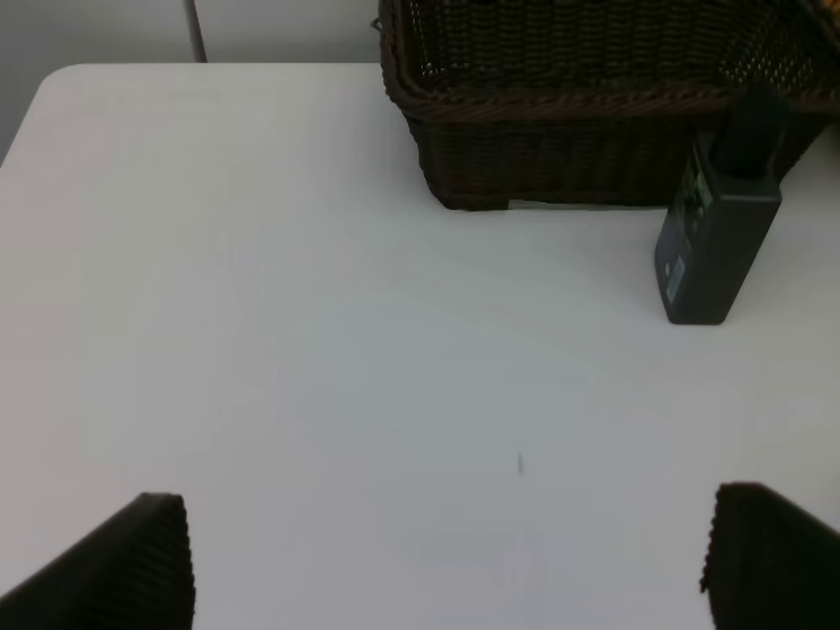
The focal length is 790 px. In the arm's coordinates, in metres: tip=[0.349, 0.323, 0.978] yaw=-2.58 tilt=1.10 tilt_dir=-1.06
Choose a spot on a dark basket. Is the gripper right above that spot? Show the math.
Dark basket: at (565, 143)
Spot straight below the gripper: below the image
Offset right in the image ≈ 0.100 m
Offset up in the image ≈ 0.335 m
Image right, in the arm's axes = (cos(yaw), sin(yaw)) = (cos(-2.58), sin(-2.58)) = (-0.846, -0.533)
Image up, in the arm's axes = (-sin(yaw), cos(yaw)) = (0.533, -0.846)
Move = offset right × image right + offset up × image up = 0.100 × (-0.846, -0.533) + 0.335 × (0.533, -0.846) = (0.094, -0.337) m
New position = tip + move = (0.349, 0.323) + (0.094, -0.337) = (0.443, -0.014) m
Length of the move = √(0.094² + (-0.337)²) = 0.350 m
Lined up (within 0.02 m)? 0.350 ≥ 0.02, so no
